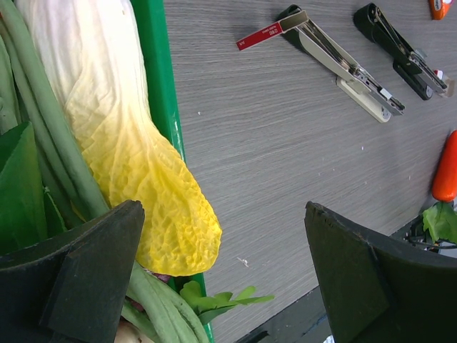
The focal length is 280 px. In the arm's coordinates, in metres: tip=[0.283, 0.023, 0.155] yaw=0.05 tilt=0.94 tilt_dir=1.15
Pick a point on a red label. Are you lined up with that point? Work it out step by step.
Red label: pixel (273, 30)
Where the gripper would land if it went straight down: (188, 196)
Offset right in the image ~ 0.104 m
Offset up in the image ~ 0.144 m
Image right, in the arm's axes = (cos(yaw), sin(yaw)) = (cos(0.05), sin(0.05)) = (0.999, 0.050)
Image up, in the arm's axes = (-sin(yaw), cos(yaw)) = (-0.050, 0.999)
Move = offset right * image right + offset up * image up = 0.104 * (0.999, 0.050) + 0.144 * (-0.050, 0.999) = (0.097, 0.149) m
New position = tip + move = (0.283, 0.023) + (0.097, 0.149) = (0.380, 0.172) m
Distance to move = sqrt(0.097**2 + 0.149**2) = 0.178 m
Lined up (within 0.02 m)? 0.178 >= 0.02, so no
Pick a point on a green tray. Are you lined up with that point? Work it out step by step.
Green tray: pixel (150, 11)
Where the gripper would land if it went straight down: (188, 196)
Offset right in the image ~ -0.014 m
Offset up in the image ~ 0.129 m
Image right, in the arm's axes = (cos(yaw), sin(yaw)) = (cos(0.05), sin(0.05)) = (0.999, 0.050)
Image up, in the arm's axes = (-sin(yaw), cos(yaw)) = (-0.050, 0.999)
Move = offset right * image right + offset up * image up = -0.014 * (0.999, 0.050) + 0.129 * (-0.050, 0.999) = (-0.020, 0.128) m
New position = tip + move = (0.283, 0.023) + (-0.020, 0.128) = (0.263, 0.151) m
Distance to move = sqrt((-0.020)**2 + 0.128**2) = 0.130 m
Lined up (within 0.02 m)? 0.130 >= 0.02, so no
